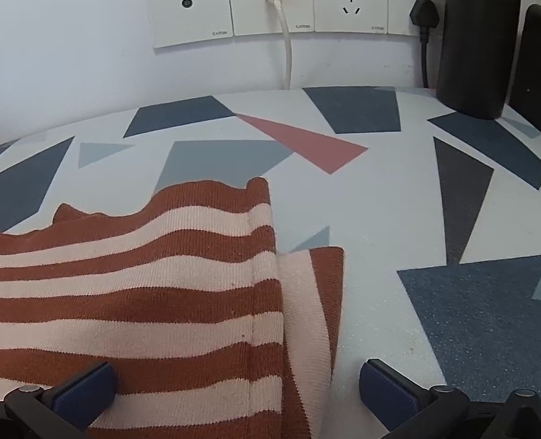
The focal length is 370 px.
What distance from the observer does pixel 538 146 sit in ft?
1.069

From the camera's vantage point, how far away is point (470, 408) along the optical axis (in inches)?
3.11

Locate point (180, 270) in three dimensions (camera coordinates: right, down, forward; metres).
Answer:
(-0.042, 0.024, 0.173)

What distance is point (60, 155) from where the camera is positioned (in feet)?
1.093

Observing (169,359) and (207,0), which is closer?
(169,359)

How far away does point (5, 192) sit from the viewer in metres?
0.293

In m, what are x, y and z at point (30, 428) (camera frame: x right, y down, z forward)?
(-0.051, 0.043, 0.060)

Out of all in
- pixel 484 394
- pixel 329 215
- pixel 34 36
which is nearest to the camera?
pixel 484 394

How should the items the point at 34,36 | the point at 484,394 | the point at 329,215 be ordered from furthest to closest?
the point at 34,36
the point at 329,215
the point at 484,394

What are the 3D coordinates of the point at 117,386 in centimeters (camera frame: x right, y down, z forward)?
(-6.4, 6.8, 13.8)

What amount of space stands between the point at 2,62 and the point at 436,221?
1.549ft

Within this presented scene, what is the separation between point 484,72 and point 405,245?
260 mm

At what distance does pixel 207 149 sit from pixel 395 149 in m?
0.156

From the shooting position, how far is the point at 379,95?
399 millimetres

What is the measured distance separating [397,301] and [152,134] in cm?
26.8

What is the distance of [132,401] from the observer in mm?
136

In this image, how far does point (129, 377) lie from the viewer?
0.142 m

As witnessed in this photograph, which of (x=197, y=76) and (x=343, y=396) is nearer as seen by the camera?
(x=343, y=396)

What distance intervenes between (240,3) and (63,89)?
22.3 cm

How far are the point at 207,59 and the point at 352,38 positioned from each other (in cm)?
16.4

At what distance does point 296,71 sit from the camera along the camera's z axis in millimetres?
414

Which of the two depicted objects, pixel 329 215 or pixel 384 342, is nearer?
pixel 384 342

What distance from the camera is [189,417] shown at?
130 millimetres
